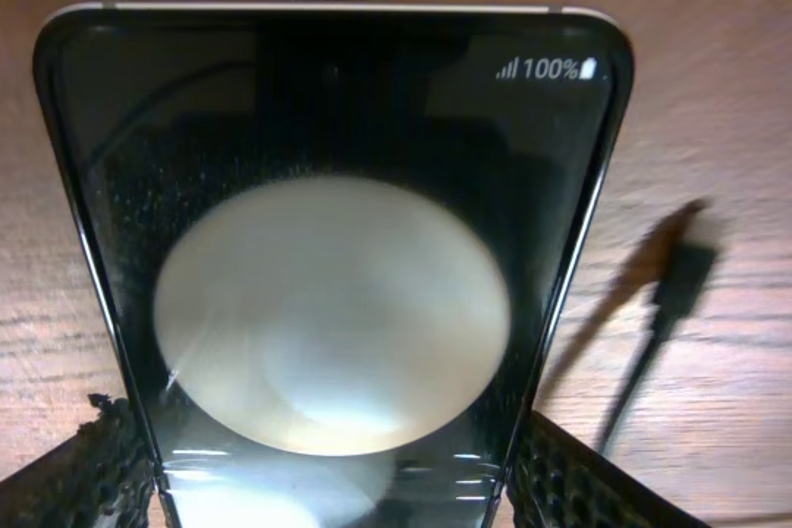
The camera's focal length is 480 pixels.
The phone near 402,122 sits 6 cm from the gripper's fingertips.
